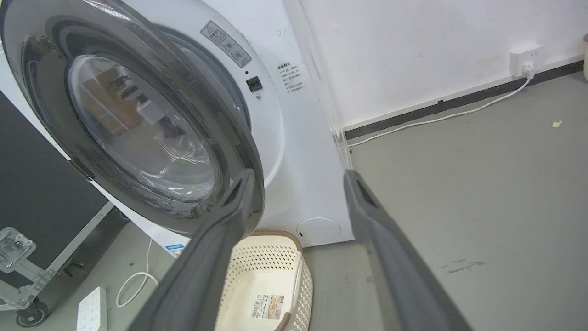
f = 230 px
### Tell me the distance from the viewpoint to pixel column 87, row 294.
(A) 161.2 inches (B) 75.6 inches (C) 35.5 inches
(C)

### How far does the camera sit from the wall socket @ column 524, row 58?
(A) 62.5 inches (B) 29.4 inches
(B)

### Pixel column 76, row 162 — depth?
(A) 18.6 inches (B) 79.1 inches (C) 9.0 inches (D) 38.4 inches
(A)

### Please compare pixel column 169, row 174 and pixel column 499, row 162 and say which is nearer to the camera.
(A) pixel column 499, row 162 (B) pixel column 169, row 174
(B)

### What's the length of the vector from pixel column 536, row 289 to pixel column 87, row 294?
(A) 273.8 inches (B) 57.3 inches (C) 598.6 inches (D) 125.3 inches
(B)

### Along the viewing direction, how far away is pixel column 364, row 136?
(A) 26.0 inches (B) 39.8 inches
(B)

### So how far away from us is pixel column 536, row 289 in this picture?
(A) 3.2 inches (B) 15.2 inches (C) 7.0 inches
(B)

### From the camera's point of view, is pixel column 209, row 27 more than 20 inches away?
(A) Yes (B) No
(B)

